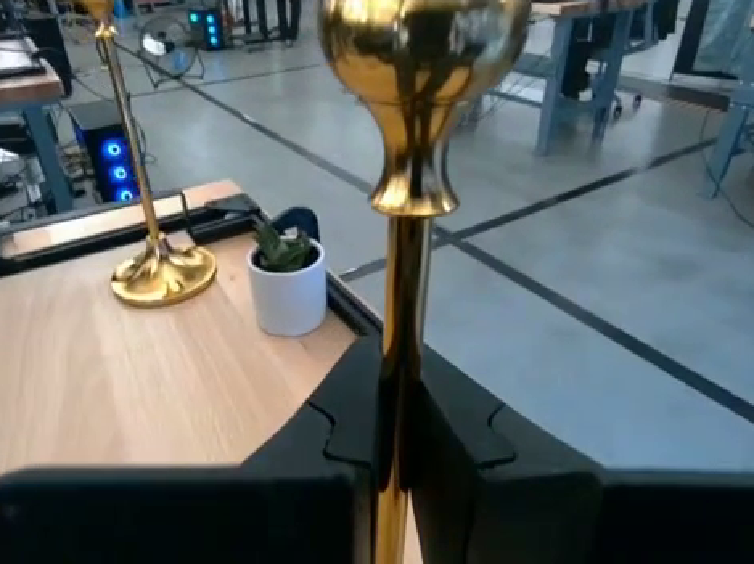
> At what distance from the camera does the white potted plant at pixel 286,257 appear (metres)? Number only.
0.495
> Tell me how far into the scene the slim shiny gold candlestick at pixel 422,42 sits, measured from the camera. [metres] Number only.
0.067
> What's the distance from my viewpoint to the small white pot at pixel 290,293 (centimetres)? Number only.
48.8
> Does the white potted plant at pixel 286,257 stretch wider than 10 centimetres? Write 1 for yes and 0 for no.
0
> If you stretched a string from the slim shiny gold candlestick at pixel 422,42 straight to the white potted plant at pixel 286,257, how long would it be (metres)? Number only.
0.433
